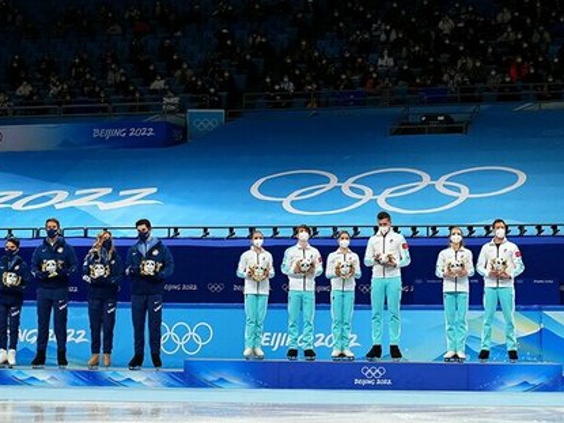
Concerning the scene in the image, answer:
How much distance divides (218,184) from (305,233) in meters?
11.6

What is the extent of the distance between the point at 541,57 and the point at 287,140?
292 inches

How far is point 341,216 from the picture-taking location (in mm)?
27914

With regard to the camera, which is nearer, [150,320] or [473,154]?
[150,320]

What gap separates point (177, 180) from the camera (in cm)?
3161

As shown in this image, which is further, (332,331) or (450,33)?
(450,33)

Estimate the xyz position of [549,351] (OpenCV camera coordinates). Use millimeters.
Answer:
(4011, 2100, 19528)

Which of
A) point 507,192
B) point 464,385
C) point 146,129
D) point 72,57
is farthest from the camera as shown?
point 72,57

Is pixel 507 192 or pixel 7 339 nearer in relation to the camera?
pixel 7 339

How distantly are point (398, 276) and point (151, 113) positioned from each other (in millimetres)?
18264

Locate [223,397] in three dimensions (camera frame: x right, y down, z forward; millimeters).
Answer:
(-775, 2476, 17534)

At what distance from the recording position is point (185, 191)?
3071cm

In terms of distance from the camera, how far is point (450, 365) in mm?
18572

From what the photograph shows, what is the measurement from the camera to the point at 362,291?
2531 cm

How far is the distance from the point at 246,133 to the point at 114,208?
225 inches

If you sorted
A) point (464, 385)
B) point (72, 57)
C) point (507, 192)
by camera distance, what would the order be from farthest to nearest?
point (72, 57) → point (507, 192) → point (464, 385)

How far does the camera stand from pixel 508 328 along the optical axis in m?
19.0

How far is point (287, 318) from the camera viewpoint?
2055 centimetres

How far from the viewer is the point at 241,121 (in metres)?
35.8

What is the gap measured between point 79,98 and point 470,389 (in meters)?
22.5

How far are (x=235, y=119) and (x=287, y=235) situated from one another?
10.6m

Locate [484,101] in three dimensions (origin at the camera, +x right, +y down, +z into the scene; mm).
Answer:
(5463, -2971, 35149)

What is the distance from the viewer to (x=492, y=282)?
19.1 meters
